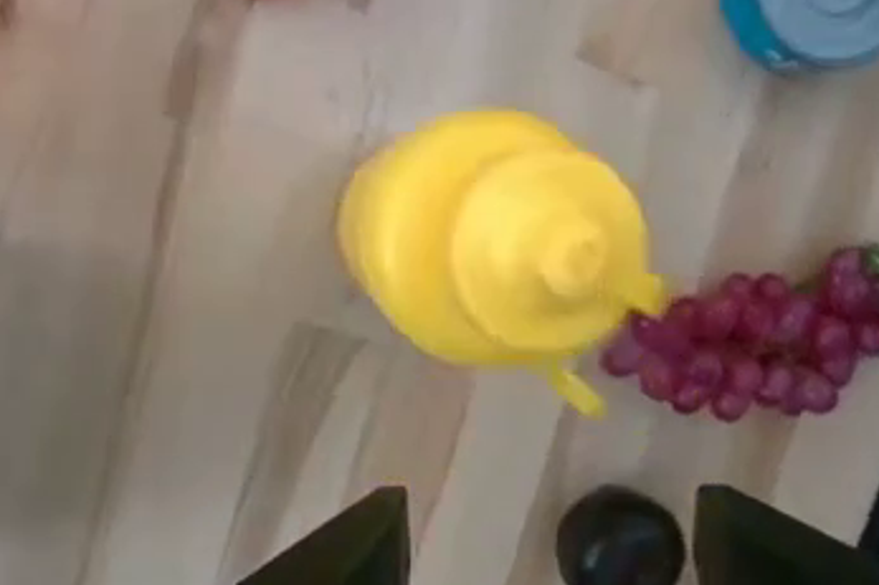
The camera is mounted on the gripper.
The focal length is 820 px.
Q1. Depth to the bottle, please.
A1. Approximately 177 millimeters.

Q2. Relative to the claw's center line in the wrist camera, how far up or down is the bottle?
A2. 22 millimeters up in the wrist view.

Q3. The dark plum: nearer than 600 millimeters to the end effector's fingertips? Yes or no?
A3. Yes

